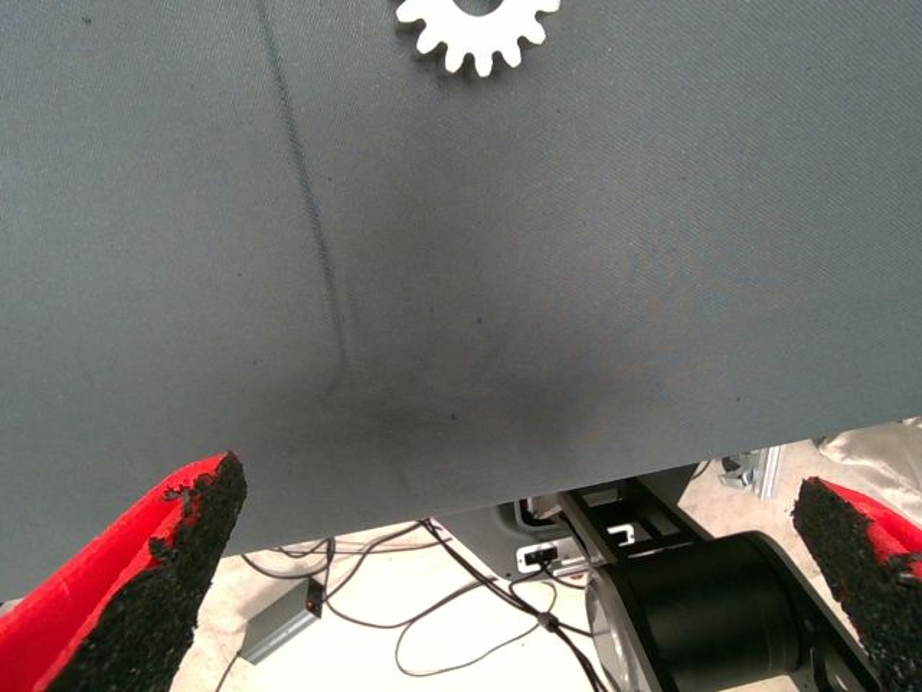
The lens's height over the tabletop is 0.173 m.
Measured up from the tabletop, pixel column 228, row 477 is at 0.094 m.
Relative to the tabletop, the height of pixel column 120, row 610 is 0.120 m.
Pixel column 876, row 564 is 0.124 m above the tabletop.
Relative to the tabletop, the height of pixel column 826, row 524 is 0.112 m.
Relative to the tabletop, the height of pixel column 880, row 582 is 0.126 m.
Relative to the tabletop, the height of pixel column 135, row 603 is 0.119 m.
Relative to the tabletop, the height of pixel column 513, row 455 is 0.000 m.
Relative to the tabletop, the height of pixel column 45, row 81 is 0.000 m.
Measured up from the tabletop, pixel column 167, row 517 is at 0.106 m.
